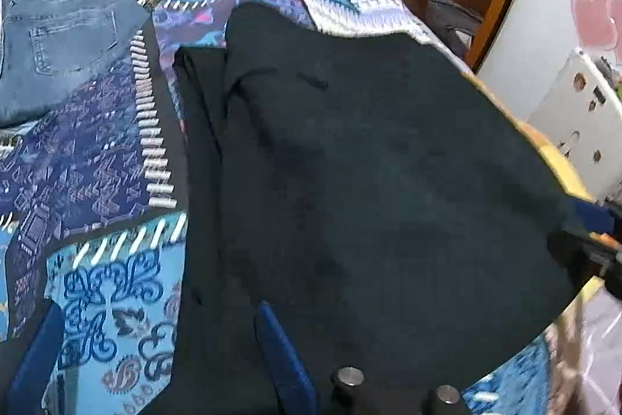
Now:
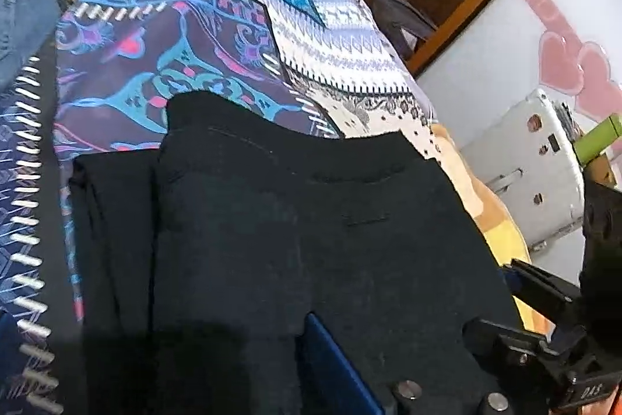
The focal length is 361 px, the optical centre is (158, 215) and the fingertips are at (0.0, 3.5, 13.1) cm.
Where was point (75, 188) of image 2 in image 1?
[178, 69]
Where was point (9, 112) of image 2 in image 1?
[126, 61]
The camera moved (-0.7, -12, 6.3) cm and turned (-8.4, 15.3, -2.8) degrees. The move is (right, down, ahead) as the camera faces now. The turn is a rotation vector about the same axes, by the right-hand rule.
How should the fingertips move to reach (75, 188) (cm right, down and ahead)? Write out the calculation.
Match in image 1: (178, 69)
Lens distortion: too large to triangulate
Depth: about 14.2 cm
Right of the camera = (x - centre x) * depth / focal length = (75 - 158) * 14.2 / 361 = -3.3 cm
Down from the camera = (y - centre y) * depth / focal length = (188 - 215) * 14.2 / 361 = -1.1 cm
From the fingertips = (right, down, depth) - fingertips = (-3.3, -1.1, 14.2) - (0.0, 3.5, 13.1) = (-3.3, -4.6, 1.1) cm
Would closing now pinch that exact spot? no
